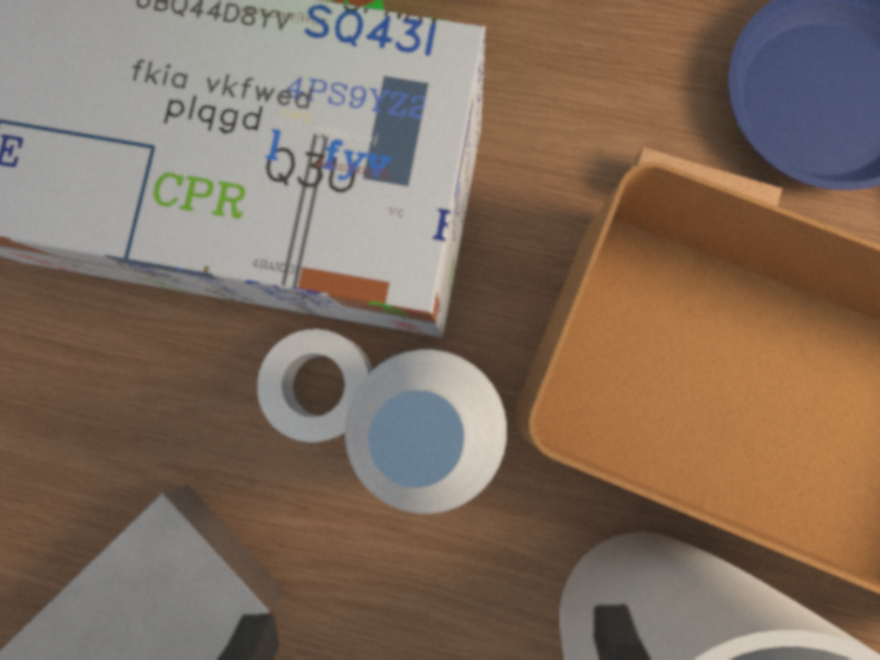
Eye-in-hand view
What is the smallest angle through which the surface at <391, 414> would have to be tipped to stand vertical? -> 90°
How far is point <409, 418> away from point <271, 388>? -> 13 centimeters
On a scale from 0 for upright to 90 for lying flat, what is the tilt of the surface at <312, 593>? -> 90°
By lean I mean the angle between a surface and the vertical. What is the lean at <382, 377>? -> 35°
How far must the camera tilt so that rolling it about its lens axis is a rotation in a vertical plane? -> 83°
